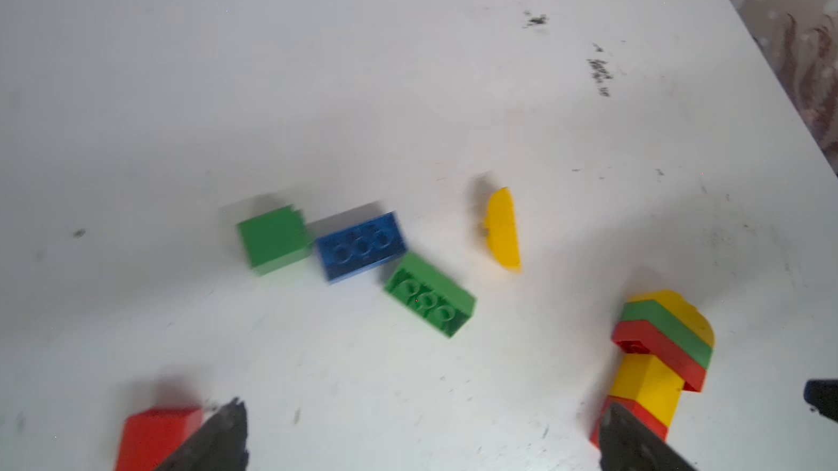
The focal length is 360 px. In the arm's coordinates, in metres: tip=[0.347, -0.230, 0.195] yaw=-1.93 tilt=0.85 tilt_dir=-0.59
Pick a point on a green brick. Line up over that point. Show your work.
Green brick: at (275, 235)
Spot straight below the gripper: (355, 379)
Gap right in the picture ≈ -0.063 m
Gap up in the picture ≈ 0.088 m
Picture right, in the arm's axes = (cos(yaw), sin(yaw)) = (cos(-1.93), sin(-1.93)) = (-0.352, -0.936)
Picture up, in the arm's axes = (-sin(yaw), cos(yaw)) = (0.936, -0.352)
Move = gap right × picture right + gap up × picture up = -0.063 × (-0.352, -0.936) + 0.088 × (0.936, -0.352) = (0.105, 0.028) m
Target = tip + move = (0.347, -0.230) + (0.105, 0.028) = (0.452, -0.202) m
Distance to move = √(0.105² + 0.028²) = 0.109 m
Already lined up (within 0.02 m)? 0.109 ≥ 0.02, so no
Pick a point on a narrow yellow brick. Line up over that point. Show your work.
Narrow yellow brick: at (648, 382)
Spot straight below the gripper: (355, 379)
Gap right in the picture ≈ 0.224 m
Gap up in the picture ≈ -0.003 m
Picture right, in the arm's axes = (cos(yaw), sin(yaw)) = (cos(-1.93), sin(-1.93)) = (-0.352, -0.936)
Picture up, in the arm's axes = (-sin(yaw), cos(yaw)) = (0.936, -0.352)
Move = gap right × picture right + gap up × picture up = 0.224 × (-0.352, -0.936) + (-0.003) × (0.936, -0.352) = (-0.082, -0.209) m
Target = tip + move = (0.347, -0.230) + (-0.082, -0.209) = (0.265, -0.439) m
Distance to move = √((-0.082)² + (-0.209)²) = 0.225 m
Already lined up (within 0.02 m)? 0.225 ≥ 0.02, so no
